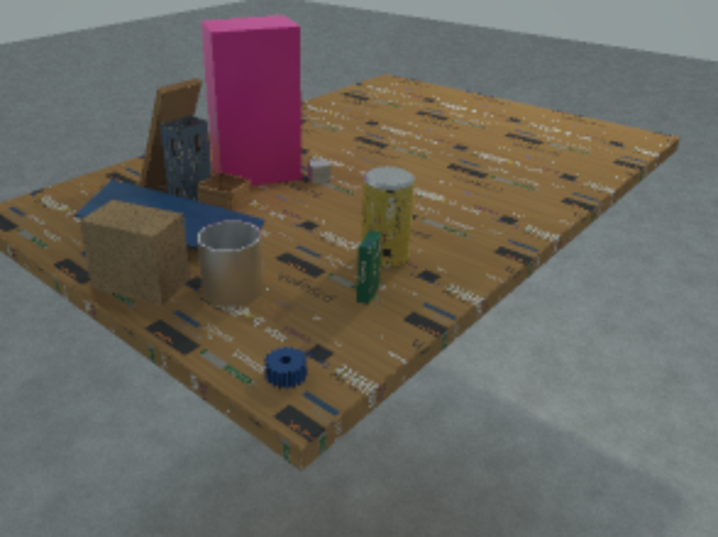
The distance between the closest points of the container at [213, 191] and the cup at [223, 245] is 17cm.
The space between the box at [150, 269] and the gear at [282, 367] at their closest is 18cm.
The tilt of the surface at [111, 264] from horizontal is 90°.
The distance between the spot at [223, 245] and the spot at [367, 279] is 19cm.
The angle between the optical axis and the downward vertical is 59°.
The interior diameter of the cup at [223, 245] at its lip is 7cm.
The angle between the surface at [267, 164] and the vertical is 0°.
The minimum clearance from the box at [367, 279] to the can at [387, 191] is 4cm.
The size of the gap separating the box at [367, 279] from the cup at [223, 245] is 12cm.
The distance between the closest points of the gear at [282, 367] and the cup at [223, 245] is 12cm.
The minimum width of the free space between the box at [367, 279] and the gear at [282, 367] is 13cm.
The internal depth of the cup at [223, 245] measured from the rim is 7cm.
